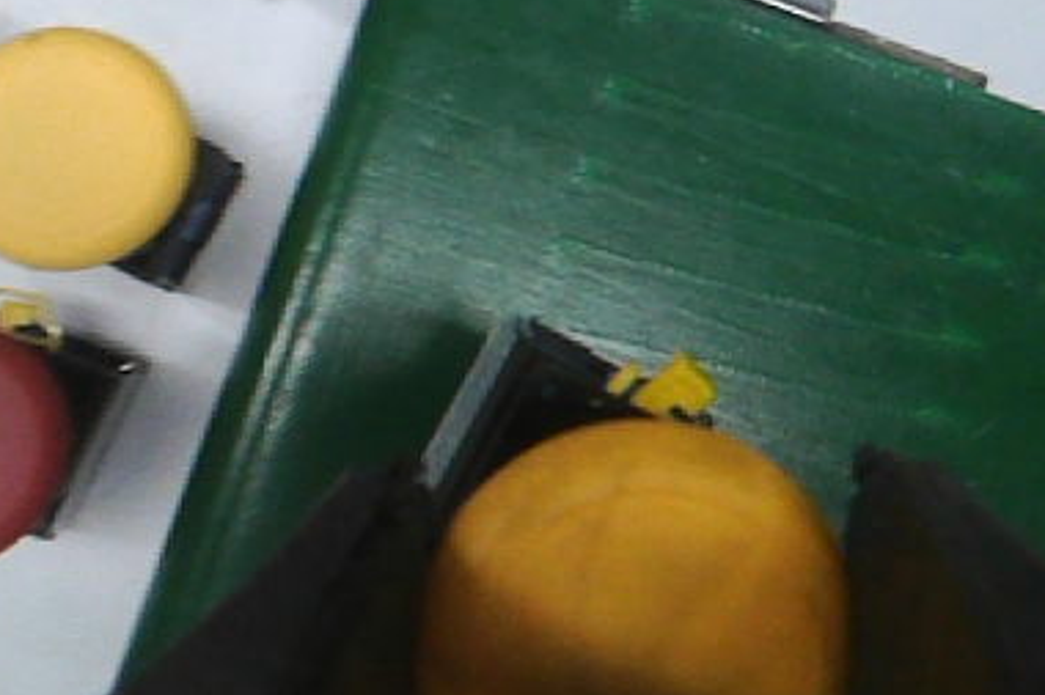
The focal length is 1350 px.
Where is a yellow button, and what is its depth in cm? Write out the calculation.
Position in the image: (64, 144)
Edge pixels: (64, 28), (64, 267)
Size in pixels = 267 − 28 = 239 px
Actual size ≈ 3.8 cm
Depth = focal length × actual size ÷ size in pixels = 1350 × 3.8 ÷ 239 = 21.5 cm
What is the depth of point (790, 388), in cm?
23.9
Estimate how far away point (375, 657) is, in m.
0.105
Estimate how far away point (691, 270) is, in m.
0.238
